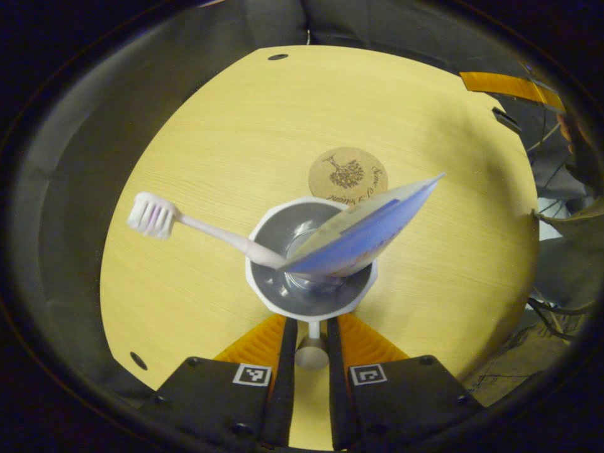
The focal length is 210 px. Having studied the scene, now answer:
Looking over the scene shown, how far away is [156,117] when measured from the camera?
1.006 feet

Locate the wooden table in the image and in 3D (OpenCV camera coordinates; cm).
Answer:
(205, 157), at (-13.1, -10.7, 23.7)

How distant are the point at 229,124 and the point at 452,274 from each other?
364 mm

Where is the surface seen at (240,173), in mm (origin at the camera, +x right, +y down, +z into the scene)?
(-72, -70, 220)

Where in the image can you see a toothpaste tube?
(362, 230)

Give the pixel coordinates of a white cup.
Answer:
(280,301)

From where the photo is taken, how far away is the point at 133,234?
23.2cm

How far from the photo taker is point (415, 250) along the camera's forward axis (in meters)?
0.178

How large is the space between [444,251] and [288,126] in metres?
0.253

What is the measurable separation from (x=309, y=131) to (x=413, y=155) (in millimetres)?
131

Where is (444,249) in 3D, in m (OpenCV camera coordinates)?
(0.151, 0.027, 0.173)

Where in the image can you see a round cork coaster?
(346, 175)

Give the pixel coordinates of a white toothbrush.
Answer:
(151, 216)

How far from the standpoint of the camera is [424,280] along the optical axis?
0.170 meters

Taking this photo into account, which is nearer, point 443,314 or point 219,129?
point 443,314

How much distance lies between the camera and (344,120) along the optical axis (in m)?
0.225

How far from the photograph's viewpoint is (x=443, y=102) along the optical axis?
217 mm

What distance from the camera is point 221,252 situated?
0.201m

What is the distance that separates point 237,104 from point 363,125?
0.206 m

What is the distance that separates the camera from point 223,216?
0.682 feet

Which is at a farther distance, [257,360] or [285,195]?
[285,195]

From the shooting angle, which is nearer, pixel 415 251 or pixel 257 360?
pixel 257 360
